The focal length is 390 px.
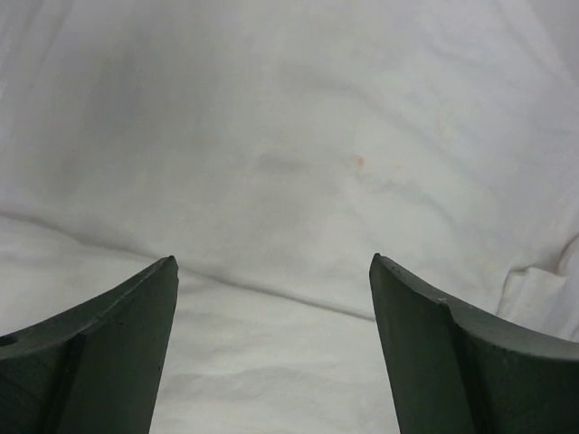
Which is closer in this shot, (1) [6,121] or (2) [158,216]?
(1) [6,121]

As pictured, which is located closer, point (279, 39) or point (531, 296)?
point (279, 39)

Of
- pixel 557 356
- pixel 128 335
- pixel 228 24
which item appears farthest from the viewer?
pixel 228 24

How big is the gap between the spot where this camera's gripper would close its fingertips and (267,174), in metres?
0.08

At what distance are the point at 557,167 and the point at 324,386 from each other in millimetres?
295

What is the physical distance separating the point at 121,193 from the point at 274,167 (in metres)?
0.08

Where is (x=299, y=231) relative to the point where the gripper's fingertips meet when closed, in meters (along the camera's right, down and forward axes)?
(0.012, -0.010, 0.088)

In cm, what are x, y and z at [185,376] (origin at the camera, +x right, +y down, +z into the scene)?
(-6.0, 9.2, 22.4)

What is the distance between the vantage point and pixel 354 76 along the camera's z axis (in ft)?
0.74

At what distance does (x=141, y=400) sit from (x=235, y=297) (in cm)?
12.0

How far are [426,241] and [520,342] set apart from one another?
0.24 meters

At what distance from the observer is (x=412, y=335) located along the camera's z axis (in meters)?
0.10

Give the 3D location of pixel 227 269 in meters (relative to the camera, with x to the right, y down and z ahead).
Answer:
(-0.035, 0.030, 0.218)

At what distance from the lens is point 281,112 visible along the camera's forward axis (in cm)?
20.8

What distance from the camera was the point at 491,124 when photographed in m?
0.30

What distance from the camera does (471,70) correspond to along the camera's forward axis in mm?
273

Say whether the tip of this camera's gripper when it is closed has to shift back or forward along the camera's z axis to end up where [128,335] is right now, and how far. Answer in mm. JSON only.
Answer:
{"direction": "back", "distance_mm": 52}

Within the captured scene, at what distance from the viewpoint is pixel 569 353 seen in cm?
6.1

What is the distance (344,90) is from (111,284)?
0.16 meters

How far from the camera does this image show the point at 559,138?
358 mm

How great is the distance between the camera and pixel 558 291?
1.485ft

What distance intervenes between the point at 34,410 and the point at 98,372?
2.1 cm

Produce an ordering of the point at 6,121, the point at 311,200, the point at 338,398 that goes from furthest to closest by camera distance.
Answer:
the point at 338,398 → the point at 311,200 → the point at 6,121

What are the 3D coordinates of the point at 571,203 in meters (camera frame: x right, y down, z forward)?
(0.289, -0.014, 0.406)

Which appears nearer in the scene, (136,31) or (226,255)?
(136,31)

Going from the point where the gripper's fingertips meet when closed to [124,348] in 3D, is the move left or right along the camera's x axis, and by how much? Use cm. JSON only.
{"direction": "left", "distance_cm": 3.5}

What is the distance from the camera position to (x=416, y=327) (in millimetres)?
102
